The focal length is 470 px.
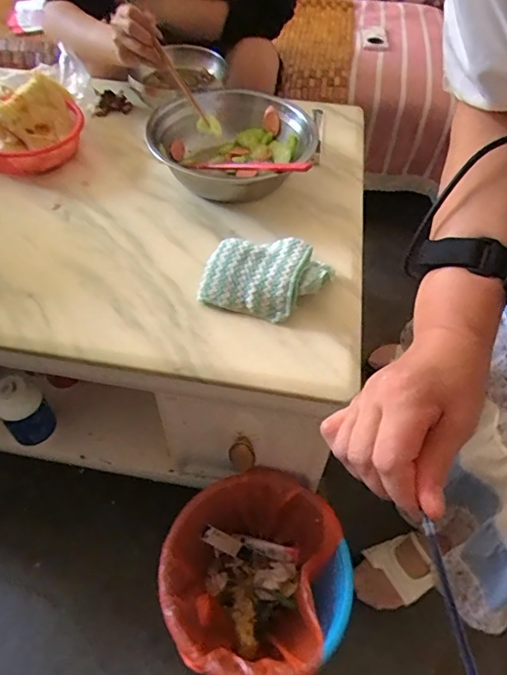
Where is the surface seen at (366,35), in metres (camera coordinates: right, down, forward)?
(0.333, -0.893, 1.368)

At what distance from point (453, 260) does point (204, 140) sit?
0.550 meters

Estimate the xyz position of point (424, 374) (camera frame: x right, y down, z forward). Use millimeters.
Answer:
(103, 22, 288)

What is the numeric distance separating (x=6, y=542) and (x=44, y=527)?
69 mm

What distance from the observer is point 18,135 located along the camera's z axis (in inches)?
26.18

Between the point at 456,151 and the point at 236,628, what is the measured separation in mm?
696

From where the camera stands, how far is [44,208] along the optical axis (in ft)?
2.147

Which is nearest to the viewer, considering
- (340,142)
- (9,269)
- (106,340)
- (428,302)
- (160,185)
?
(428,302)

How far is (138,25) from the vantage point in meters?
0.616

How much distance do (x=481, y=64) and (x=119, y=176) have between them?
540 millimetres

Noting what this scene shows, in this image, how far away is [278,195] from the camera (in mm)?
696

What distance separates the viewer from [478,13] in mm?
279

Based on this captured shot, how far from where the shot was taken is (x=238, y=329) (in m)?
0.554

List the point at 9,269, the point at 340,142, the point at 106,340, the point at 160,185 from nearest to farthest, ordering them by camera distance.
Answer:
the point at 106,340 → the point at 9,269 → the point at 160,185 → the point at 340,142

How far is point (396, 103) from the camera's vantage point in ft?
3.994

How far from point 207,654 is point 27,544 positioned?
18.30 inches

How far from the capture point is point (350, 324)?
561 millimetres

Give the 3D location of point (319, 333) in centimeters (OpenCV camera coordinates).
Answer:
(7.7, -0.5, 55.5)

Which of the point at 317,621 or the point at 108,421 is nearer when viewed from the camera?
the point at 317,621

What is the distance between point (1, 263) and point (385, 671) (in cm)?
86.7

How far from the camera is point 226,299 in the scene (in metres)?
0.557

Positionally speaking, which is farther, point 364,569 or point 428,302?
point 364,569

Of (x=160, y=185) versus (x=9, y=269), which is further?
(x=160, y=185)
